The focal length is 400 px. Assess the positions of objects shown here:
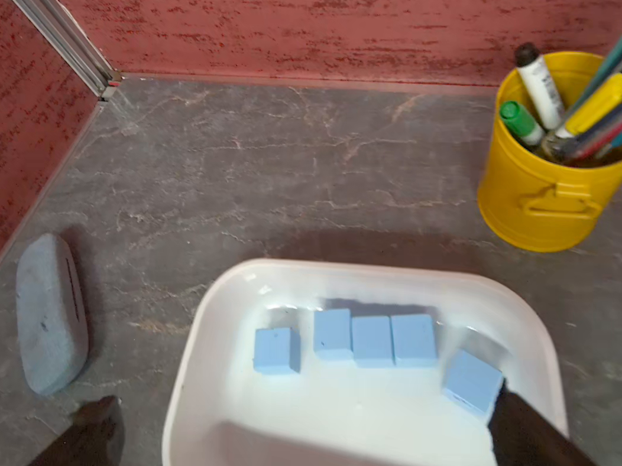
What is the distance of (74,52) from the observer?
1.860 ft

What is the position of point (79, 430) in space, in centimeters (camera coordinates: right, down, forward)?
(-4.7, 3.7, 8.3)

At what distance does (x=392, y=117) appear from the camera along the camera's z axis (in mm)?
432

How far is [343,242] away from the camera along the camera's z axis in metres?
0.382

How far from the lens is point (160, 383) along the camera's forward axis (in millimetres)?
366

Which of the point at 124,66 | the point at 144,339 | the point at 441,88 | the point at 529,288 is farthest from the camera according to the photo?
the point at 124,66

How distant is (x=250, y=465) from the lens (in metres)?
0.317

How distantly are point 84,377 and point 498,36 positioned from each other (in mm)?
501

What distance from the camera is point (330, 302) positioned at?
0.343 m

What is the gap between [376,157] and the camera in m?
0.415

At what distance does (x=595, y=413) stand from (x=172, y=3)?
55.1 cm

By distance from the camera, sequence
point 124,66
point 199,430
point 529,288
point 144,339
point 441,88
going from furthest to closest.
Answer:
1. point 124,66
2. point 441,88
3. point 144,339
4. point 529,288
5. point 199,430

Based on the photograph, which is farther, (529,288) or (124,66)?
(124,66)

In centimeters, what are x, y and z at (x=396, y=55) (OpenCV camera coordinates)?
(9.6, -18.7, 43.5)

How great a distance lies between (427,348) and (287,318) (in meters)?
0.122

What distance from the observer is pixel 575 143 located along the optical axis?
0.258 m

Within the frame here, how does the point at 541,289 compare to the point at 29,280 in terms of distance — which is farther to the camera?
the point at 29,280

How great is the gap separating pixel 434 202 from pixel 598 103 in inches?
6.24

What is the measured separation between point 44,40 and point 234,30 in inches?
11.81

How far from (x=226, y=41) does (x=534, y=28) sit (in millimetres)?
345

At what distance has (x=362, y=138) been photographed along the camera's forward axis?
1.408ft

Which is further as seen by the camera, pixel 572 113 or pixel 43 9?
pixel 43 9

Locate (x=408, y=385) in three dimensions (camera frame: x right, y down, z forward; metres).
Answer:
(0.074, 0.107, 0.316)
